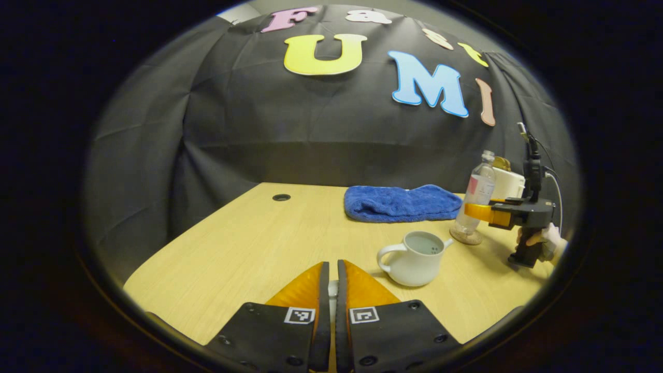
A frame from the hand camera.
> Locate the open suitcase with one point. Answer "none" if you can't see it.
none
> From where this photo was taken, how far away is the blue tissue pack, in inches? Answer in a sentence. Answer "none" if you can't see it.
none
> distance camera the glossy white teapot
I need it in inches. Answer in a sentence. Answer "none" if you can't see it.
The estimated depth of the glossy white teapot from the camera is 7.1 inches.
